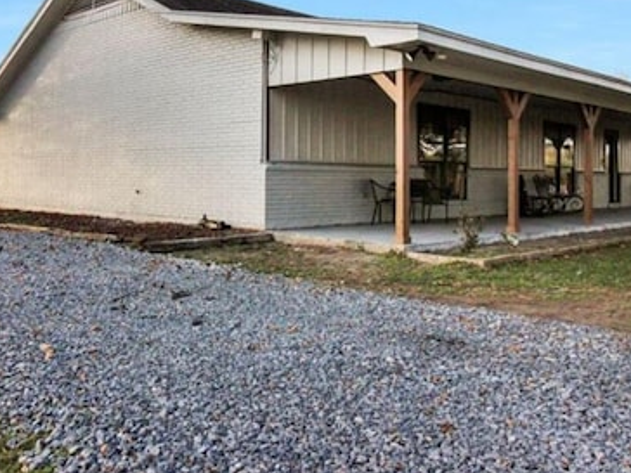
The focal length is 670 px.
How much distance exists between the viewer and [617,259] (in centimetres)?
904

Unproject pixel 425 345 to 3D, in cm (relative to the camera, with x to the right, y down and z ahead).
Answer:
(65, 65, 427)

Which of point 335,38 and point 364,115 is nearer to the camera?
point 335,38

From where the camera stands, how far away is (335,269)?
7.48 m

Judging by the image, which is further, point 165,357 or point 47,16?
point 47,16

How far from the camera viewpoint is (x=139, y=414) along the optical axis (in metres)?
2.88

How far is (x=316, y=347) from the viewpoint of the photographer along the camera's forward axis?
4.10 metres

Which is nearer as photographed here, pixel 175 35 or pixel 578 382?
pixel 578 382

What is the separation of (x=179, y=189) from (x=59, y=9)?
18.3ft

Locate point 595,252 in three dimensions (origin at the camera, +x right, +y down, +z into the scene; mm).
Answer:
(3747, 184, 9726)

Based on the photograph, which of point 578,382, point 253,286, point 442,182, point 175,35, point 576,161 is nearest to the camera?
point 578,382

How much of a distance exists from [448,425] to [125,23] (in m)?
11.5

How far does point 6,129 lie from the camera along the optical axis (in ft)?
51.8

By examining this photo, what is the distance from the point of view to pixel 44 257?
7556 mm

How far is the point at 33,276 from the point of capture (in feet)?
20.5

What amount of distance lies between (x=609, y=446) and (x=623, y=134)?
19.2 meters

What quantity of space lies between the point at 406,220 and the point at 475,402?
223 inches

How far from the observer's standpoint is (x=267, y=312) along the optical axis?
16.5ft

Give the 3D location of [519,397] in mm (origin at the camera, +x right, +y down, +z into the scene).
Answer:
(934, 743, 3354)

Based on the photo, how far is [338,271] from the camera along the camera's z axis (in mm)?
7354

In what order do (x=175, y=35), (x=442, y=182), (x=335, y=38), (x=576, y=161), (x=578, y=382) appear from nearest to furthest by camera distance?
(x=578, y=382)
(x=335, y=38)
(x=175, y=35)
(x=442, y=182)
(x=576, y=161)

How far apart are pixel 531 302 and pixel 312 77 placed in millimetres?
4878

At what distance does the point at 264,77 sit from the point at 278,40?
0.58 m
